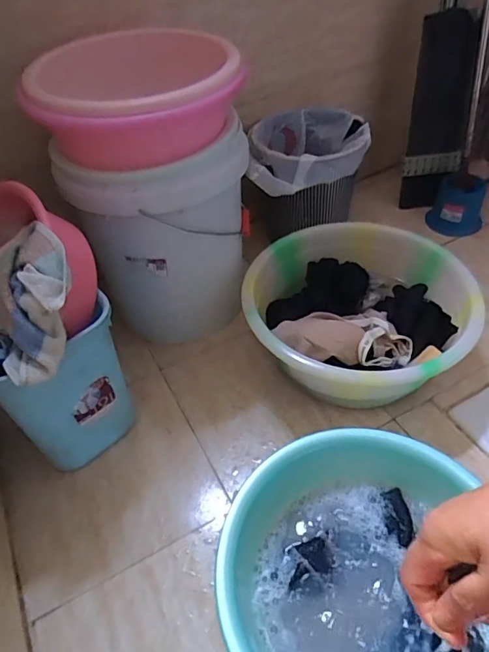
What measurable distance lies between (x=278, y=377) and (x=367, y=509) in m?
0.29

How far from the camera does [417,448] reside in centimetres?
60.0

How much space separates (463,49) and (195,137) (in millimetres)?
640

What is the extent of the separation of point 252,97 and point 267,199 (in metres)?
0.24

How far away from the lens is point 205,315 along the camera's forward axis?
34.12 inches

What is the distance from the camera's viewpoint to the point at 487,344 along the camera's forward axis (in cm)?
85.3

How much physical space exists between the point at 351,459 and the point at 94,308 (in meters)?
0.40

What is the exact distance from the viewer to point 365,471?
623 millimetres

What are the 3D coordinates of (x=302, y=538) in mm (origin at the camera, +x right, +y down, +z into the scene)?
(76, 277, 601)

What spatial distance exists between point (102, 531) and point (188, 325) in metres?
0.37

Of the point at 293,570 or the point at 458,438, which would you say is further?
the point at 458,438

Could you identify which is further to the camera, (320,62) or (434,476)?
(320,62)

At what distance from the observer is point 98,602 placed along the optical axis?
60.4 cm

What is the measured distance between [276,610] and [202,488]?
207mm

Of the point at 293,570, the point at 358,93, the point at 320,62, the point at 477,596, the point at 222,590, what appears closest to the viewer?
the point at 477,596

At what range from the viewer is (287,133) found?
1025 mm

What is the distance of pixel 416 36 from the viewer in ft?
3.51

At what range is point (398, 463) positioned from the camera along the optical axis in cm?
60.7

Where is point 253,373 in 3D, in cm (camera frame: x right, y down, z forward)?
(1.7, 8.7, 84.0)

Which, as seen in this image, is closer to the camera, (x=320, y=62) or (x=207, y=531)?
(x=207, y=531)

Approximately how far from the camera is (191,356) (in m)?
0.88

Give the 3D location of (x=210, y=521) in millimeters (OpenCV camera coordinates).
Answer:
(-49, 285, 671)

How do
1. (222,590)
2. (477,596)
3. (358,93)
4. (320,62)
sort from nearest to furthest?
(477,596), (222,590), (320,62), (358,93)
